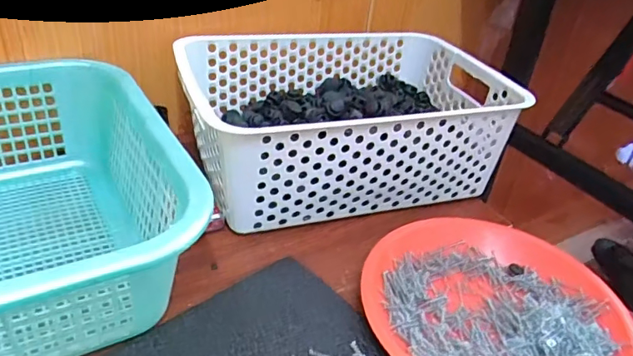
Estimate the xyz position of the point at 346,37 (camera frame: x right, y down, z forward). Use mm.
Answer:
(34, -160, 594)

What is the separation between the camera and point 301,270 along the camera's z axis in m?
0.416

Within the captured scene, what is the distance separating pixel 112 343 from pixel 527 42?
602 mm

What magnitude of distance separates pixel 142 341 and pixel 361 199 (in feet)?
0.725

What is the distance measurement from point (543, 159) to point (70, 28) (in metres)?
0.603

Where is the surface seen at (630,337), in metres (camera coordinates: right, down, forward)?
(0.223, 0.113, 0.372)

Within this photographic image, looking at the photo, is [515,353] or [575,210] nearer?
[515,353]

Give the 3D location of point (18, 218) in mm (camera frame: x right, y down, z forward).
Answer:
(-254, 34, 447)

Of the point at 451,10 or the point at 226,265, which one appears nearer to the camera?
the point at 226,265

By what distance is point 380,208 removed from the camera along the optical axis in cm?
49.1

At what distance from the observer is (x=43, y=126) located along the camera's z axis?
1.608ft

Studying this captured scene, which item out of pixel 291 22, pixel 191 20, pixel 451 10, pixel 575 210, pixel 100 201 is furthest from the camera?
pixel 575 210

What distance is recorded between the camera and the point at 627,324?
0.382 m

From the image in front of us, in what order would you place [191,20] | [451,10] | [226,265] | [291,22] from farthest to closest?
1. [451,10]
2. [291,22]
3. [191,20]
4. [226,265]

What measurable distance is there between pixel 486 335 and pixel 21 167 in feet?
1.429

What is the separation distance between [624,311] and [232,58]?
0.423 metres

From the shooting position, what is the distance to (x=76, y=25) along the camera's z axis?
19.15 inches

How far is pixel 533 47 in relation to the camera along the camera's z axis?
26.63 inches

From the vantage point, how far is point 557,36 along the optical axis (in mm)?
859

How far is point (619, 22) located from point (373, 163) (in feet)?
1.588

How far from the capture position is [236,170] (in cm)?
41.4

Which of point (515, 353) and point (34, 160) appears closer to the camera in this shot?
point (515, 353)

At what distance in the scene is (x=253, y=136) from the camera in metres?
0.392
